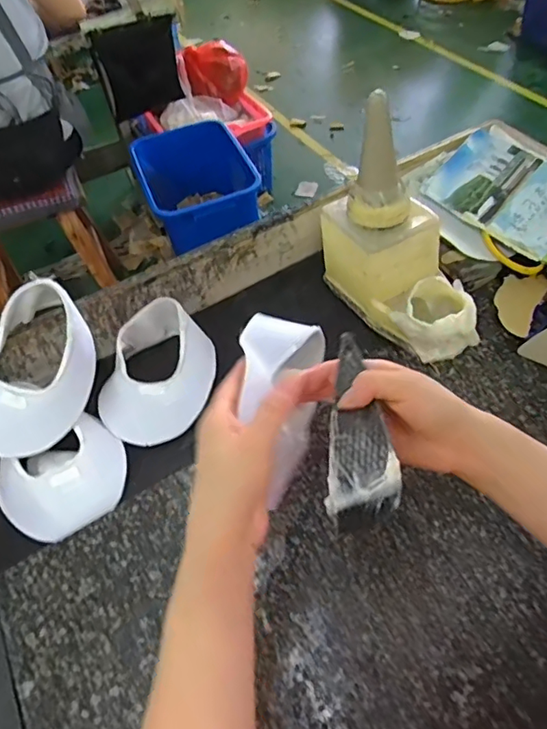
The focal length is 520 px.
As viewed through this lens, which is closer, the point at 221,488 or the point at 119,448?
the point at 221,488

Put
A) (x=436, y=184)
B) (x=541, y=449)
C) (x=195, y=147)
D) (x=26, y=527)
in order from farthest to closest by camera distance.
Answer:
(x=195, y=147), (x=436, y=184), (x=26, y=527), (x=541, y=449)

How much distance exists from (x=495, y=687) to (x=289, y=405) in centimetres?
28.1

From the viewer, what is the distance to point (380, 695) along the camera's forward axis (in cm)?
42.7

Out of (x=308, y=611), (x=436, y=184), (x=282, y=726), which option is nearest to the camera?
(x=282, y=726)

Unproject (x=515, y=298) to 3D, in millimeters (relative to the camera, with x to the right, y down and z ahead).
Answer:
(293, -81, 612)

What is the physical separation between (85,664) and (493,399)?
452mm

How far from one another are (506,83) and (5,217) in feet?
6.639

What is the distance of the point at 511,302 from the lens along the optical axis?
61.1cm

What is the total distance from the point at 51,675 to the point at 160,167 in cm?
144.9

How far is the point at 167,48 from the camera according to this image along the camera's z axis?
1.355m

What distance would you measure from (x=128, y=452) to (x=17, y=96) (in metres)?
0.893

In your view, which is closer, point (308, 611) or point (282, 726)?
point (282, 726)

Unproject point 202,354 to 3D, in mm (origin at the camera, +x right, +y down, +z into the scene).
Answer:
(-83, -14, 624)

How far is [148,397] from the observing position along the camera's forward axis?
23.71 inches

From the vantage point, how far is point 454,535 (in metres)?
0.486

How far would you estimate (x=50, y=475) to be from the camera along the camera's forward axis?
55.4 cm

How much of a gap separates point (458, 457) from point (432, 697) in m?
0.195

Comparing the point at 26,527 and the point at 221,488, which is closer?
the point at 221,488

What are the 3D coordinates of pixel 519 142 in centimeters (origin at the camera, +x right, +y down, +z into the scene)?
(34.7, -31.3, 69.3)

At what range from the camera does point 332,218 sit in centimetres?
60.5

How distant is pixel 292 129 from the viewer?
2.193 meters

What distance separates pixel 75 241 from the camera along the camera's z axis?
52.96 inches
